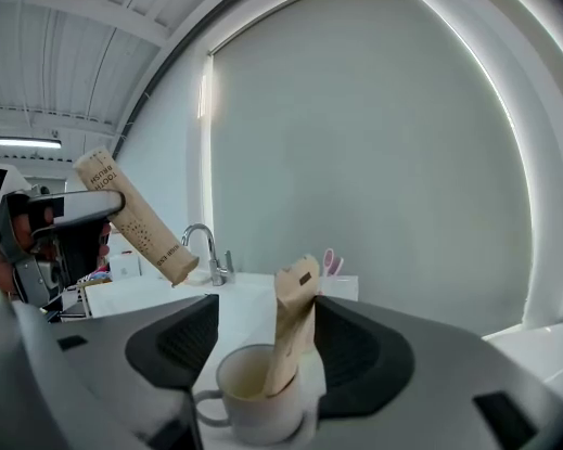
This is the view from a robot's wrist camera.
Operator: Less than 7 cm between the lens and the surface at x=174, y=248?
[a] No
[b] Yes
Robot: [a]
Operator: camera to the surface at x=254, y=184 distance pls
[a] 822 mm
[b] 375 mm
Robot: [a]
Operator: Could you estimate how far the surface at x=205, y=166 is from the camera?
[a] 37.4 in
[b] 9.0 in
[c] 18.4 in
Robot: [a]
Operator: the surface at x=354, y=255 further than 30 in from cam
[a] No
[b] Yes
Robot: [a]
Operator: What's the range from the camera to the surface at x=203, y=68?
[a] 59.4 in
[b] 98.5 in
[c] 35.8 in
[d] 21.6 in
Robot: [c]
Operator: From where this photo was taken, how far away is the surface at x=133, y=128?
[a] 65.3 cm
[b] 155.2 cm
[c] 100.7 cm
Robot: [b]
